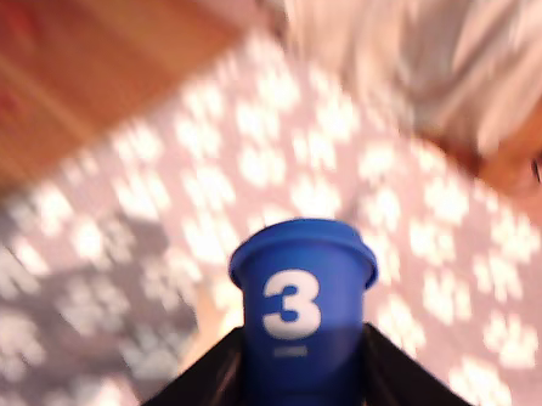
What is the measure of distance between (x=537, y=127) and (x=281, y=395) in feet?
1.518

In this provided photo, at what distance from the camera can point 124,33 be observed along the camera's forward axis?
437 millimetres

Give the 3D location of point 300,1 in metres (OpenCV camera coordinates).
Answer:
(0.031, -0.206, 0.571)

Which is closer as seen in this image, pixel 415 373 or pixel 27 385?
pixel 415 373

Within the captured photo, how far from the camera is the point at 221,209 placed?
34.6 centimetres

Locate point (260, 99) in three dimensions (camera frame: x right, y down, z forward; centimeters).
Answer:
(-0.8, -7.7, 41.1)

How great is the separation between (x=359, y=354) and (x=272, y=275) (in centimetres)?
2.4

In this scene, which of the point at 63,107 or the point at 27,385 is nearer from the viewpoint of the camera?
the point at 27,385

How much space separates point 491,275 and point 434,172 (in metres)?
0.086

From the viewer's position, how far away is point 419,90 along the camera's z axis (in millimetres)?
544

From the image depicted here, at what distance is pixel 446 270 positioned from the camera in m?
0.348

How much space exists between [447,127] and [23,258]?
394 mm

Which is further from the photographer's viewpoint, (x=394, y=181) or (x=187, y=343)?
(x=394, y=181)

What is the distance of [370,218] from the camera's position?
35.4 centimetres

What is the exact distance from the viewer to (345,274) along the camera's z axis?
0.113 metres

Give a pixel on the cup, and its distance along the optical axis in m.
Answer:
(305, 350), 0.104 m

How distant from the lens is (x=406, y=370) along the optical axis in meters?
0.100

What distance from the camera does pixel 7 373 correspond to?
26.2 centimetres
